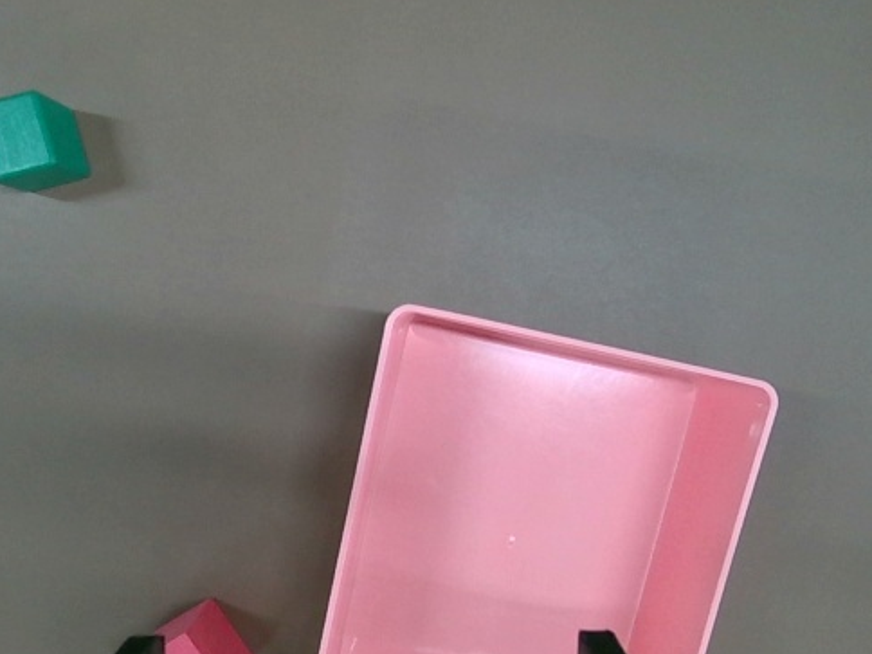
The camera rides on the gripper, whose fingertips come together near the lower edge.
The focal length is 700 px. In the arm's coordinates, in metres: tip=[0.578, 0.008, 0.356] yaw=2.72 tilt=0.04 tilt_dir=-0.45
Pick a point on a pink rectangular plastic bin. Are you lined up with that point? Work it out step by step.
Pink rectangular plastic bin: pixel (703, 494)
Spot straight below the gripper: (418, 415)
Gap right in the image ≈ 0.195 m
Gap up in the image ≈ -0.048 m
Image right, in the arm's axes = (cos(yaw), sin(yaw)) = (cos(2.72), sin(2.72)) = (-0.912, 0.409)
Image up, in the arm's axes = (-sin(yaw), cos(yaw)) = (-0.409, -0.912)
Move = gap right * image right + gap up * image up = 0.195 * (-0.912, 0.409) + (-0.048) * (-0.409, -0.912) = (-0.158, 0.124) m
Goal = tip + move = (0.578, 0.008) + (-0.158, 0.124) = (0.420, 0.132) m
Distance to move = sqrt((-0.158)^2 + 0.124^2) = 0.201 m
Lined up (within 0.02 m)? 0.201 >= 0.02, so no
